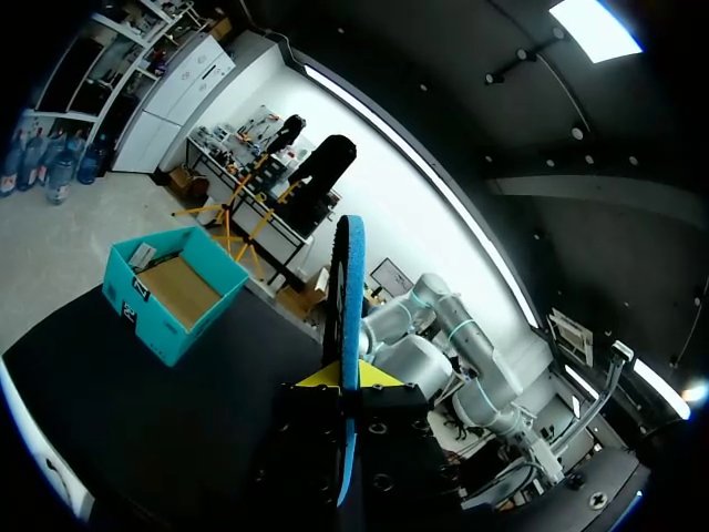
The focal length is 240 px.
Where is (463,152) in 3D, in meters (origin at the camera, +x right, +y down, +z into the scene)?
(1.515, -1.627, 2.640)

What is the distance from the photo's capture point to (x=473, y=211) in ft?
9.427

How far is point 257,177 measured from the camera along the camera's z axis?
2558mm

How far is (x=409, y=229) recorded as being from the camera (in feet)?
10.811

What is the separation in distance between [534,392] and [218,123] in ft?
26.300

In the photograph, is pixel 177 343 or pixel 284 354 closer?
pixel 177 343

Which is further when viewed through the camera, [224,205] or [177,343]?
[224,205]

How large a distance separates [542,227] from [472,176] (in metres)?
1.388

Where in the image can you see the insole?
[351,323]

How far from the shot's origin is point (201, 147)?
230.7cm

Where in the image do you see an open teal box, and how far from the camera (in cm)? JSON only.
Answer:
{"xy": [177, 293], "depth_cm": 59.5}

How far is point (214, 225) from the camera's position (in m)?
2.772

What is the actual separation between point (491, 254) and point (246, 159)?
3944mm

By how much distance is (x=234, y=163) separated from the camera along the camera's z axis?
252.1 centimetres

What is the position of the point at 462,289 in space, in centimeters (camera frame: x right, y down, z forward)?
(182.4, 30.2, 358.4)

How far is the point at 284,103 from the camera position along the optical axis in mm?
2715

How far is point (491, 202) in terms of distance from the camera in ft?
9.324

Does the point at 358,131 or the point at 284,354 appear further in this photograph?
the point at 358,131

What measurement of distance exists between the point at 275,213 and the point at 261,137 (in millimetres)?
1304
